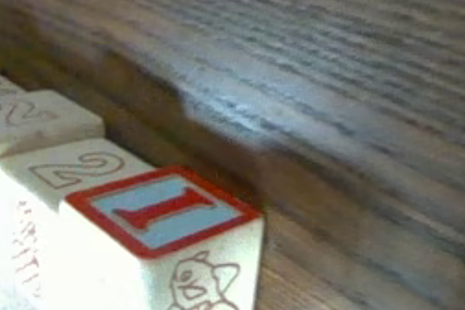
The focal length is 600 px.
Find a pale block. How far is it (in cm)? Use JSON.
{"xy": [161, 235], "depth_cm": 11.2}
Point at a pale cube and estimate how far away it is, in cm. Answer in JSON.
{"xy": [10, 124], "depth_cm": 14.8}
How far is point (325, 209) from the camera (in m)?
0.114
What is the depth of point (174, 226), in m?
0.116
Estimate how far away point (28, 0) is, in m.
0.178
